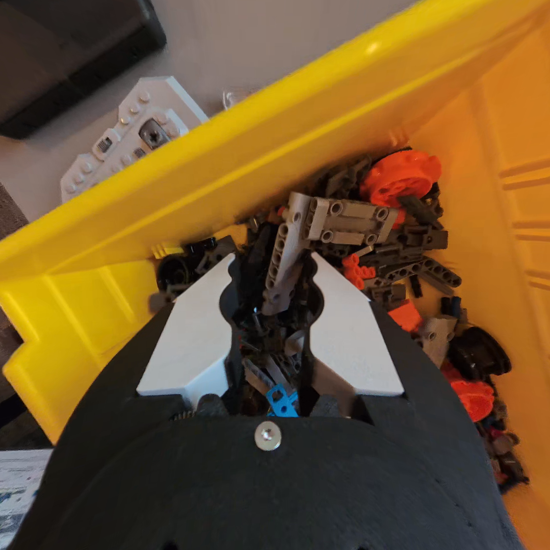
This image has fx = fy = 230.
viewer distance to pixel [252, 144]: 7cm.
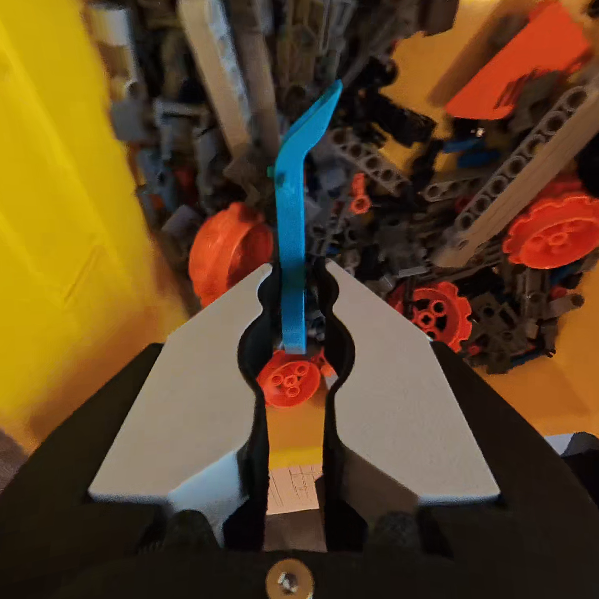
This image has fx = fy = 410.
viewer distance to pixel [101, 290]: 11cm.
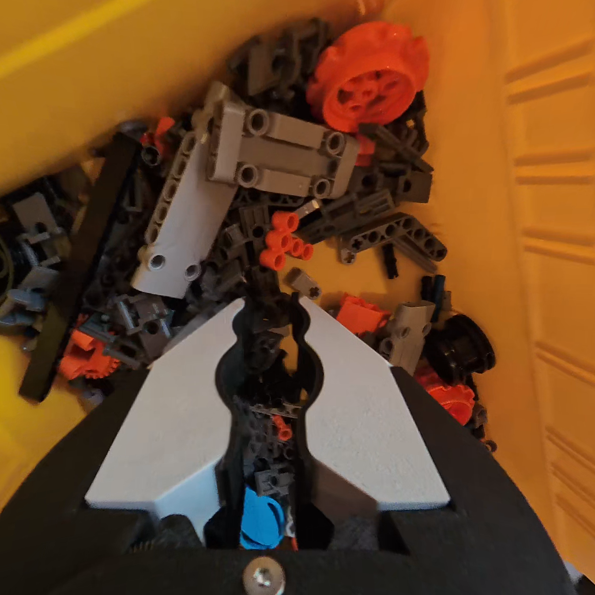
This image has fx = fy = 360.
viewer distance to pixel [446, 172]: 15cm.
